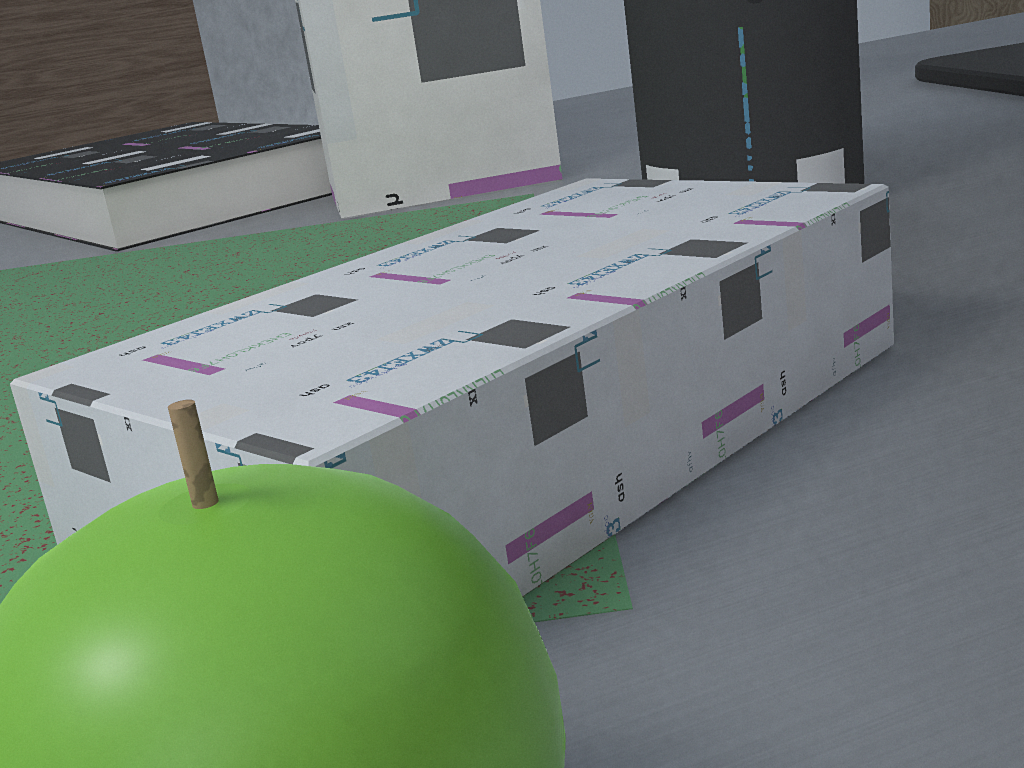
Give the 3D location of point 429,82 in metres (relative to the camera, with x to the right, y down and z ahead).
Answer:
(-0.037, -0.135, 0.541)

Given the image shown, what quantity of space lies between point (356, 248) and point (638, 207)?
216mm

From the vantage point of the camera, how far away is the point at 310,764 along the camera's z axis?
96 mm

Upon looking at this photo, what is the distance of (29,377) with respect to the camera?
8.88 inches

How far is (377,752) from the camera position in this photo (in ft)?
0.32

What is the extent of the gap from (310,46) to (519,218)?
0.27 m

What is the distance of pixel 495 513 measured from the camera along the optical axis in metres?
0.19

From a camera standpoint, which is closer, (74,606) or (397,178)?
(74,606)

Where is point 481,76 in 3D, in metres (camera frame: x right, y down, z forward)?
(-0.014, -0.139, 0.545)

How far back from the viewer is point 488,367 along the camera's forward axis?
0.19 meters

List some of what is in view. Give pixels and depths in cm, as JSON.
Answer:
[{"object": "box", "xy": [502, 361], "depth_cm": 19.5}]

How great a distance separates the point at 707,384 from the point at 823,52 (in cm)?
21.6

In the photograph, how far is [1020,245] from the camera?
14.19 inches

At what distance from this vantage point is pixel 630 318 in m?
0.21

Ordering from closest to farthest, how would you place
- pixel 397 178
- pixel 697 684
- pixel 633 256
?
pixel 697 684 < pixel 633 256 < pixel 397 178

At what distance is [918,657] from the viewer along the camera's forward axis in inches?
6.78

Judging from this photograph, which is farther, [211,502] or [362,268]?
[362,268]

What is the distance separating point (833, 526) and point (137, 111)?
213.7 cm
